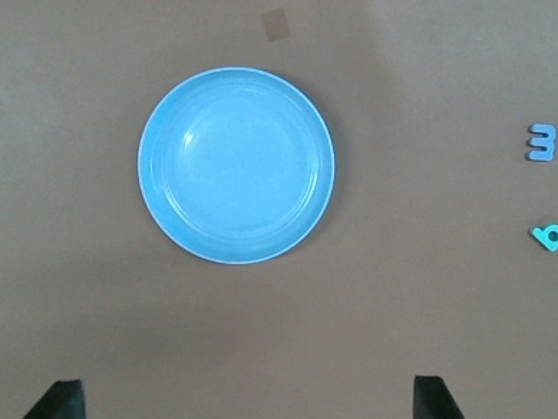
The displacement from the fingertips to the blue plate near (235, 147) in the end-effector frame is 4.3 centimeters left, 5.8 centimeters up and 41.3 centimeters forward.
